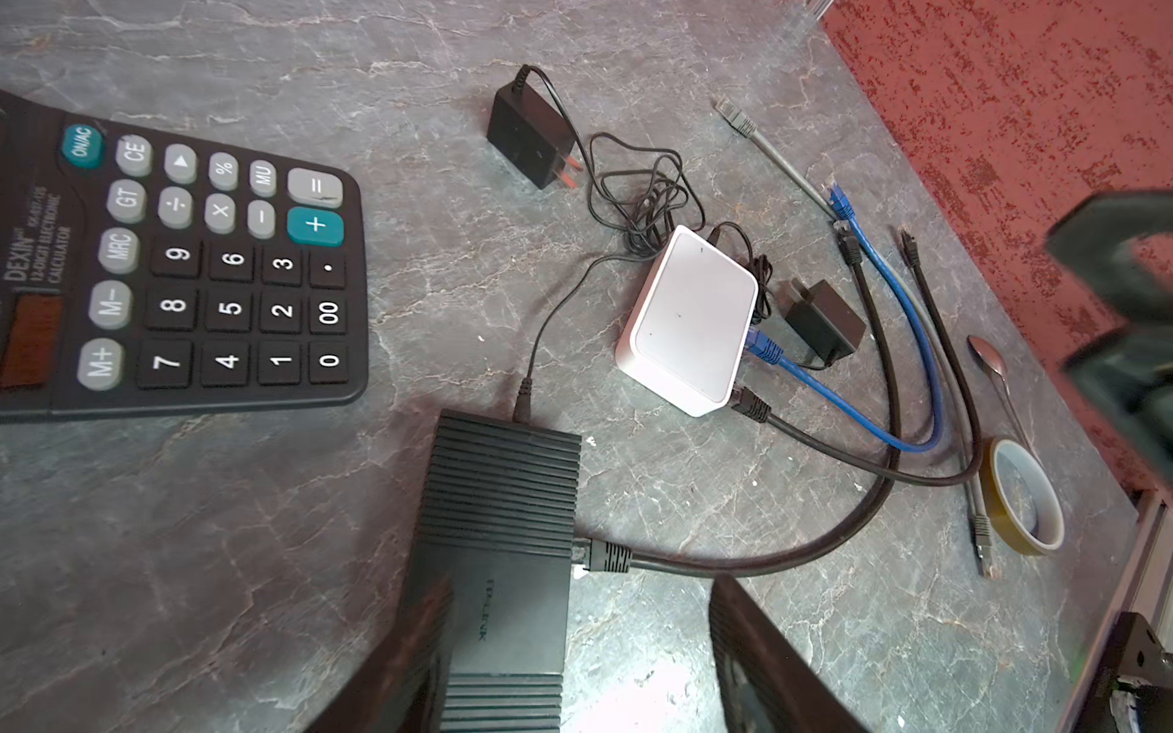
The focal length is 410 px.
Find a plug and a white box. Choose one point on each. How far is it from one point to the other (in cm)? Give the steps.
Plug: at (531, 135), depth ≈ 25.3 cm
White box: at (678, 349), depth ≈ 24.4 cm
Difference across the image ≈ 15.1 cm
Depth difference = 25.3 - 24.4 = 0.9 cm
Straight-line distance = √(difference across the image² + depth difference²) = √(15.1² + 0.9²) = 15.1 cm
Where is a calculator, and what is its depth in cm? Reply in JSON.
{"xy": [185, 250], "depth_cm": 16.5}
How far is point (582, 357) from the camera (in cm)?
24.6
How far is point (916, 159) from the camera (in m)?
0.580
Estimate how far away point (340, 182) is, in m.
0.209
